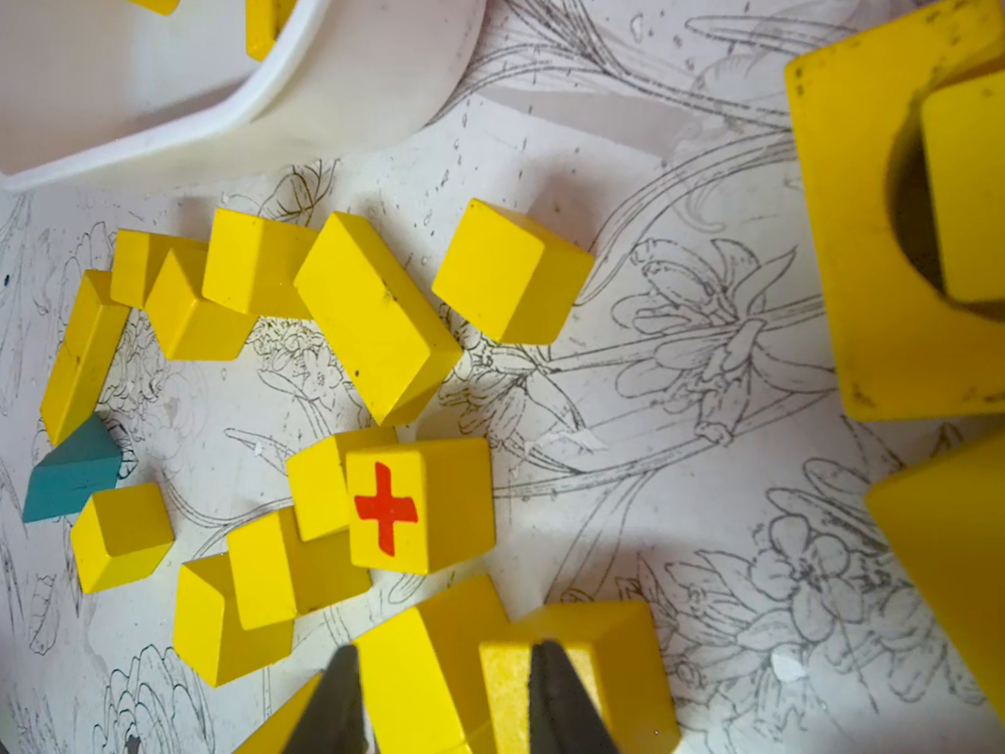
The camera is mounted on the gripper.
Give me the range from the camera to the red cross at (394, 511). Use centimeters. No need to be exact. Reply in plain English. The camera is separated from the red cross at (394, 511) by 16 cm.
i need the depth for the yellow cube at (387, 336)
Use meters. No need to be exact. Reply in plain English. The distance from the camera to the yellow cube at (387, 336) is 0.19 m.
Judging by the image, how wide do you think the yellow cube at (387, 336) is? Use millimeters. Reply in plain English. The yellow cube at (387, 336) is roughly 33 mm across.
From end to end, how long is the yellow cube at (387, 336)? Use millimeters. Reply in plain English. The longest side of the yellow cube at (387, 336) is approximately 62 mm.
